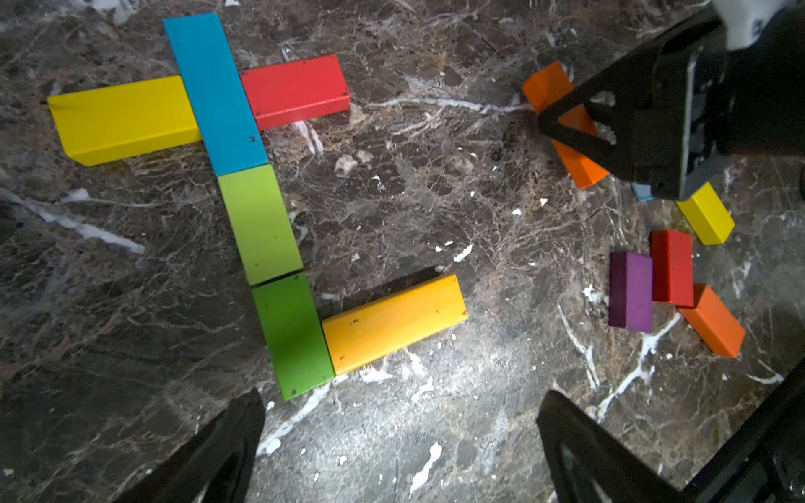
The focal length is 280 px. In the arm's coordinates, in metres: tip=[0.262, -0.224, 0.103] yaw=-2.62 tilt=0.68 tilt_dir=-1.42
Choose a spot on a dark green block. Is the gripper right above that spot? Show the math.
Dark green block: at (283, 299)
Where the gripper would land: (360, 357)
Error right in the image ≈ -0.044 m
Error up in the image ≈ 0.031 m
Image right, in the arm's axes = (cos(yaw), sin(yaw)) = (cos(-2.62), sin(-2.62)) = (-0.867, -0.498)
Image up, in the arm's axes = (-sin(yaw), cos(yaw)) = (0.498, -0.867)
Move = error right · image right + error up · image up = -0.044 · (-0.867, -0.498) + 0.031 · (0.498, -0.867) = (0.054, -0.005) m
Goal = tip + move = (0.262, -0.224) + (0.054, -0.005) = (0.316, -0.229) m
Distance to move = √(0.054² + (-0.005)²) = 0.054 m
Lined up (within 0.02 m)? 0.054 ≥ 0.02, so no
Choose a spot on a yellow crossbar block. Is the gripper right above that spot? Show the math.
Yellow crossbar block: at (375, 329)
Where the gripper would land: (360, 357)
Error right in the image ≈ 0.008 m
Error up in the image ≈ 0.015 m
Image right, in the arm's axes = (cos(yaw), sin(yaw)) = (cos(-2.62), sin(-2.62)) = (-0.867, -0.498)
Image up, in the arm's axes = (-sin(yaw), cos(yaw)) = (0.498, -0.867)
Move = error right · image right + error up · image up = 0.008 · (-0.867, -0.498) + 0.015 · (0.498, -0.867) = (0.001, -0.017) m
Goal = tip + move = (0.262, -0.224) + (0.001, -0.017) = (0.263, -0.241) m
Distance to move = √(0.001² + (-0.017)²) = 0.017 m
Lined up (within 0.02 m)? 0.017 < 0.02, so yes
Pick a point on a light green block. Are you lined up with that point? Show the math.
Light green block: at (250, 189)
Where the gripper would land: (360, 357)
Error right in the image ≈ -0.064 m
Error up in the image ≈ 0.089 m
Image right, in the arm's axes = (cos(yaw), sin(yaw)) = (cos(-2.62), sin(-2.62)) = (-0.867, -0.498)
Image up, in the arm's axes = (-sin(yaw), cos(yaw)) = (0.498, -0.867)
Move = error right · image right + error up · image up = -0.064 · (-0.867, -0.498) + 0.089 · (0.498, -0.867) = (0.100, -0.045) m
Goal = tip + move = (0.262, -0.224) + (0.100, -0.045) = (0.362, -0.269) m
Distance to move = √(0.100² + (-0.045)²) = 0.110 m
Lined up (within 0.02 m)? 0.110 ≥ 0.02, so no
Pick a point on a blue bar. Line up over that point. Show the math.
Blue bar: at (224, 117)
Where the gripper would land: (360, 357)
Error right in the image ≈ -0.080 m
Error up in the image ≈ 0.126 m
Image right, in the arm's axes = (cos(yaw), sin(yaw)) = (cos(-2.62), sin(-2.62)) = (-0.867, -0.498)
Image up, in the arm's axes = (-sin(yaw), cos(yaw)) = (0.498, -0.867)
Move = error right · image right + error up · image up = -0.080 · (-0.867, -0.498) + 0.126 · (0.498, -0.867) = (0.132, -0.069) m
Goal = tip + move = (0.262, -0.224) + (0.132, -0.069) = (0.394, -0.293) m
Distance to move = √(0.132² + (-0.069)²) = 0.149 m
Lined up before moving (within 0.02 m)? 0.149 ≥ 0.02, so no
